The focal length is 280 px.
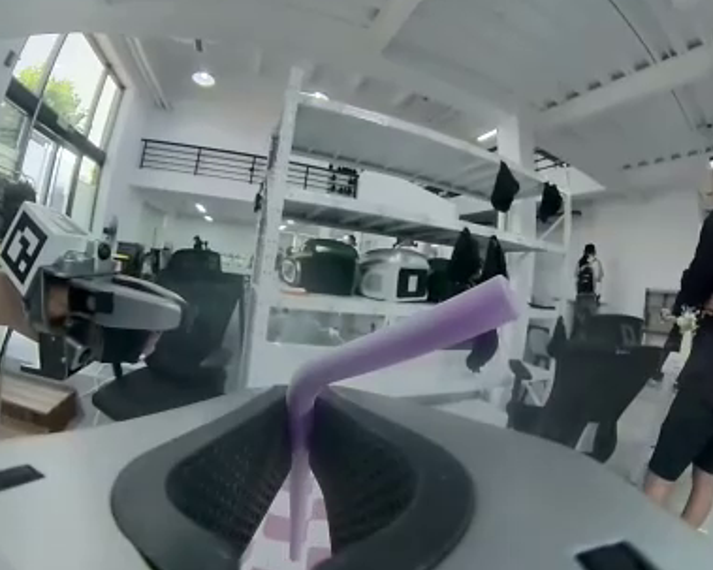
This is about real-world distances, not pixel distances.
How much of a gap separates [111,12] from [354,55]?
1778mm

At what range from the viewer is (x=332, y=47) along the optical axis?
1.58 metres

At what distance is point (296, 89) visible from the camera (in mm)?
992

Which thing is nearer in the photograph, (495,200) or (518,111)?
(495,200)

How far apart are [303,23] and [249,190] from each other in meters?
5.11

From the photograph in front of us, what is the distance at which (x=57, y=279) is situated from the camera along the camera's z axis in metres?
0.17

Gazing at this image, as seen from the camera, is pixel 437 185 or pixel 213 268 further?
pixel 437 185

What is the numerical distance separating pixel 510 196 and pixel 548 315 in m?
0.84

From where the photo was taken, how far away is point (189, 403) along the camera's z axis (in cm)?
110.0

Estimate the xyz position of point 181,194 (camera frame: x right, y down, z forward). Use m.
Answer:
(-4.034, -2.027, 5.583)

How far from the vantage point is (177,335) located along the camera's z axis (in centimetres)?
133.5

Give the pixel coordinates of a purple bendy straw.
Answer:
(399, 333)

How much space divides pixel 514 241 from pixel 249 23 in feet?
7.15

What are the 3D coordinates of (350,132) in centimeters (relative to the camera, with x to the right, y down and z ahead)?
(-1.3, -75.0, 128.3)

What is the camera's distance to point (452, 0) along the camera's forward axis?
4.128 feet

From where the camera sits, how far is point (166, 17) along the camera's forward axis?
111.9cm

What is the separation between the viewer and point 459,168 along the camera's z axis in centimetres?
166.4

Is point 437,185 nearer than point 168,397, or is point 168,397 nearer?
point 168,397
